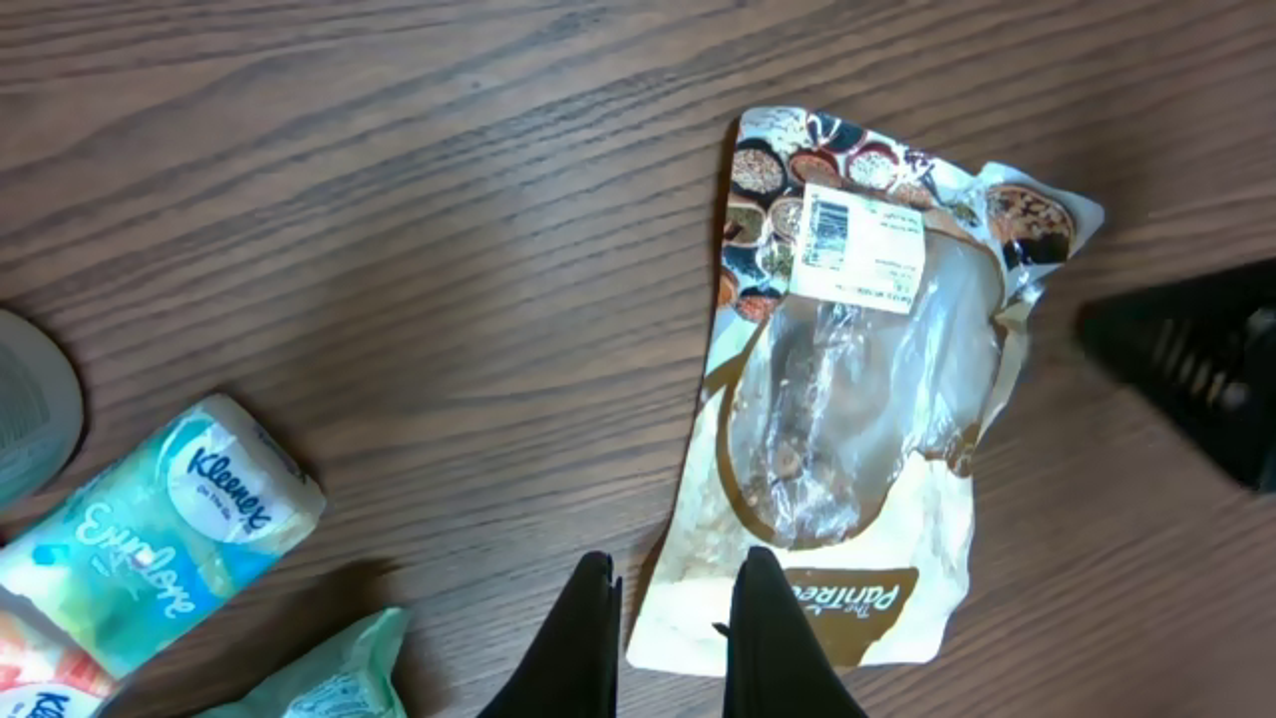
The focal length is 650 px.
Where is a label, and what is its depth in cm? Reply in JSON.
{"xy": [858, 244], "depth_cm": 24.6}
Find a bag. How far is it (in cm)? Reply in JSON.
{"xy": [858, 399], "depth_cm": 26.2}
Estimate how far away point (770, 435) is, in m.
0.26
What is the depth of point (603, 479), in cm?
25.4
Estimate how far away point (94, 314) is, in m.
0.20
